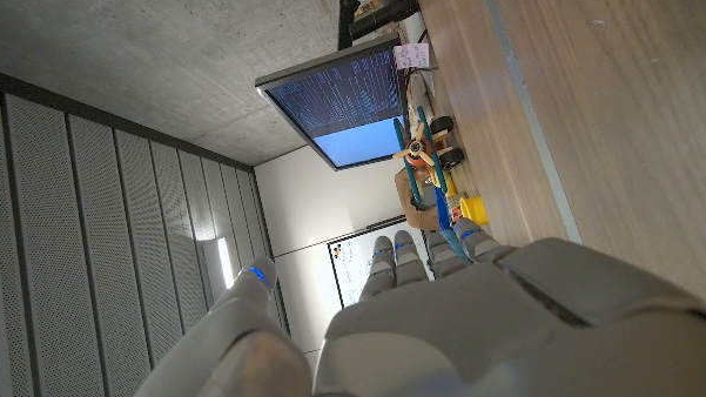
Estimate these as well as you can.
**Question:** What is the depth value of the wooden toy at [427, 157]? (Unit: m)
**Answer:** 0.693 m

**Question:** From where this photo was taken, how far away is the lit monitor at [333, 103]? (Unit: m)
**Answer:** 0.779 m

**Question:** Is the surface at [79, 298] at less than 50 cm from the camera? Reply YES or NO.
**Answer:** NO

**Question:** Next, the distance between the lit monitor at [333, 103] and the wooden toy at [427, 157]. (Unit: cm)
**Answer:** 30.9 cm

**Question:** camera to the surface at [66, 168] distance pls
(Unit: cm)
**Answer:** 117.4 cm

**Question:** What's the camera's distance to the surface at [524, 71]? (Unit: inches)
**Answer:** 9.9 in

